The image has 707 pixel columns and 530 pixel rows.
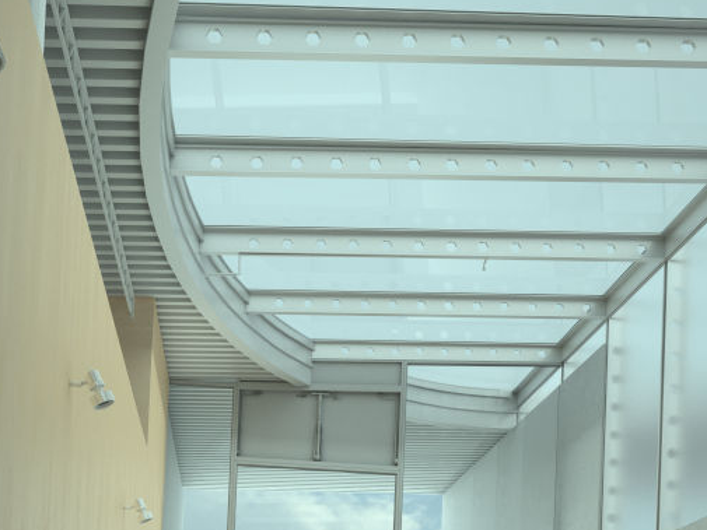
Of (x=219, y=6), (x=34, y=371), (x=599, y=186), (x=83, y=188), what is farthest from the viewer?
(x=599, y=186)

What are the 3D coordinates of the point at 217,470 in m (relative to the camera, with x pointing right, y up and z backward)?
(-1.60, -2.29, -14.13)

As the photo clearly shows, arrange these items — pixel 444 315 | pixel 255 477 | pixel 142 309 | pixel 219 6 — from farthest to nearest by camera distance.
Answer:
pixel 255 477 > pixel 444 315 > pixel 142 309 > pixel 219 6

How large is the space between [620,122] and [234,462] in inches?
250

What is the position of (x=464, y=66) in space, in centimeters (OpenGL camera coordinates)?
(74, 124, -899)

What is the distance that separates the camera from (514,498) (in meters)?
14.4

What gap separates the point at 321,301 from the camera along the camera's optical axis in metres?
13.2

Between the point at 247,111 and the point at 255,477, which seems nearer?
the point at 247,111

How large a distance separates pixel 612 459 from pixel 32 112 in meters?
8.93

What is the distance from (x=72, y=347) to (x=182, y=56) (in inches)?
109

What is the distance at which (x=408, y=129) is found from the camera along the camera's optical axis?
9814 millimetres

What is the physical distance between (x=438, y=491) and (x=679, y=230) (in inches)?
173

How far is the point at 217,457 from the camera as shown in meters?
14.2

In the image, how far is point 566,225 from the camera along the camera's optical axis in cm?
1165

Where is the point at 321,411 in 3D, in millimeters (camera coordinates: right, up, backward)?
(-381, -1661, -14533)

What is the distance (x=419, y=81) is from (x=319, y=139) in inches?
41.8

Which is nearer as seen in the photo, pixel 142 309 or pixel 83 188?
pixel 83 188

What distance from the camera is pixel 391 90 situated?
9.26m

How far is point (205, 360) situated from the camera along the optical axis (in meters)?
13.7

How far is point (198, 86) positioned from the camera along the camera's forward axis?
9.12 meters

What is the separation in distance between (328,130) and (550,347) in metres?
6.21

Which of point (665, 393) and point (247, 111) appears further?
point (665, 393)

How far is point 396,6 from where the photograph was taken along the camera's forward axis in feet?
27.2
